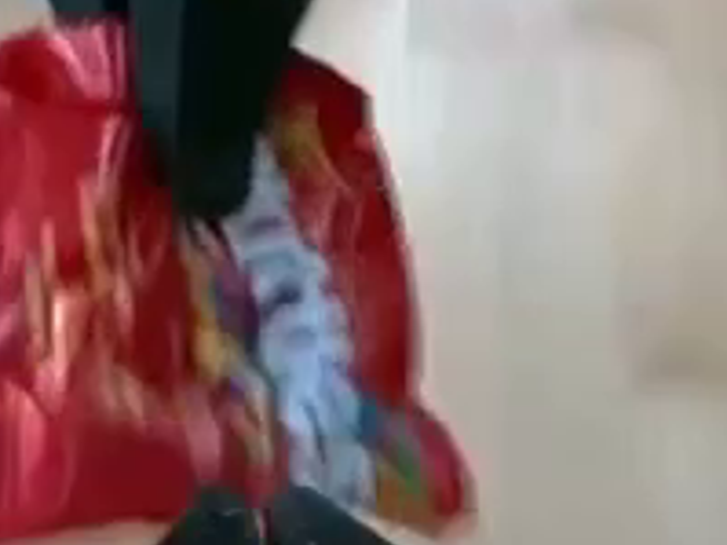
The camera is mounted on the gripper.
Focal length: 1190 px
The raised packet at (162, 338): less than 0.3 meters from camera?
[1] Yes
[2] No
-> [1]
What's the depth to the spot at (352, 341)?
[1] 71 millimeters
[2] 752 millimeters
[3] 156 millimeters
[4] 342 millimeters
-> [3]
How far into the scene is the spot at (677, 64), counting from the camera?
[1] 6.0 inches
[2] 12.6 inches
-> [2]
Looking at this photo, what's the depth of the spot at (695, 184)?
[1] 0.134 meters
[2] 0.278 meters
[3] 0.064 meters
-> [2]
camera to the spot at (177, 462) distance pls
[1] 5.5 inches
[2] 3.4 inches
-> [1]
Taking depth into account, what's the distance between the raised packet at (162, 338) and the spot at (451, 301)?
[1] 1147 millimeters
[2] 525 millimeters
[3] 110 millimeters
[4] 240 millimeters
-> [3]
